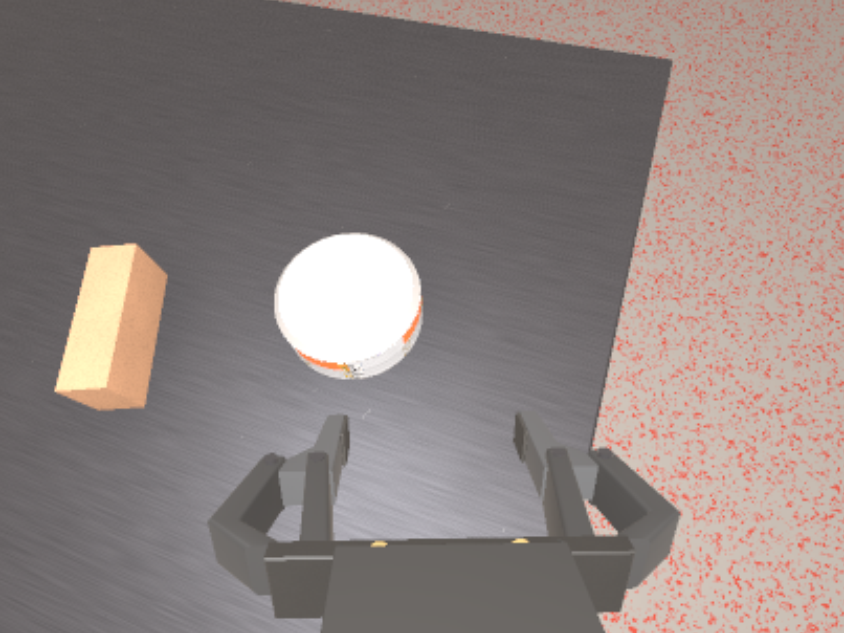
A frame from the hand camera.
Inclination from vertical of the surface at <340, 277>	90 degrees
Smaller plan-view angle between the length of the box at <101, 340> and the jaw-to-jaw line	88 degrees
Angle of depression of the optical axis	62 degrees
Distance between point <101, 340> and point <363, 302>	14.8 cm
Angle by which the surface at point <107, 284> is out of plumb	90 degrees
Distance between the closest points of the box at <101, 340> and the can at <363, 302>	8.7 cm
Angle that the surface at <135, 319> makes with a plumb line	0 degrees
